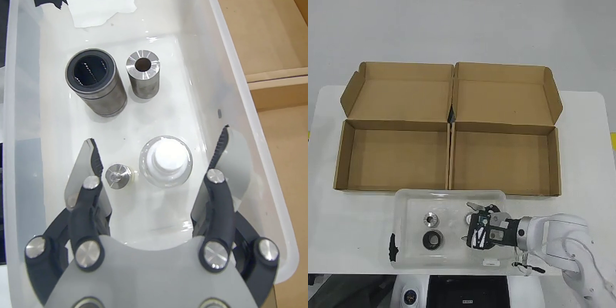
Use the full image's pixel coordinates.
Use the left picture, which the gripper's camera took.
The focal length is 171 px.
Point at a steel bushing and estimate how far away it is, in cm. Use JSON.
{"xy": [143, 74], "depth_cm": 18.7}
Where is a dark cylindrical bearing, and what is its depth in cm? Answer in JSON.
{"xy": [96, 85], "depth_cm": 16.4}
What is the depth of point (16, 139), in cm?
12.7
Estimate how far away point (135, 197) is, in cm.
21.0
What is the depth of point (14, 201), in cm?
11.5
